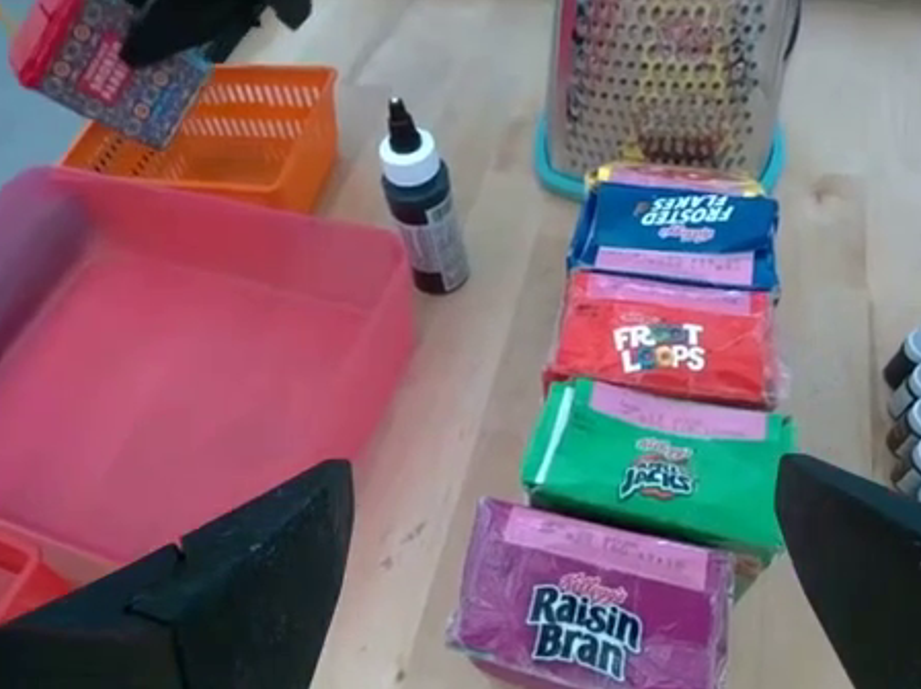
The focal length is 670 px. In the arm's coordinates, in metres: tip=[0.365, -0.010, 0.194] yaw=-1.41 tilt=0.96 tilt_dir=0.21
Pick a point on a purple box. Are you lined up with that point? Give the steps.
Purple box: at (591, 628)
Where the gripper would land if it went straight down: (558, 606)
Error right in the image ≈ 0.008 m
Error up in the image ≈ -0.005 m
Image right, in the arm's axes = (cos(yaw), sin(yaw)) = (cos(-1.41), sin(-1.41)) = (0.160, -0.987)
Image up, in the arm's axes = (-sin(yaw), cos(yaw)) = (0.987, 0.160)
Move = error right × image right + error up × image up = 0.008 × (0.160, -0.987) + (-0.005) × (0.987, 0.160) = (-0.004, -0.009) m
Target = tip + move = (0.365, -0.010) + (-0.004, -0.009) = (0.361, -0.019) m
Distance to move = √((-0.004)² + (-0.009)²) = 0.010 m
Lined up (within 0.02 m)? 0.010 < 0.02, so yes
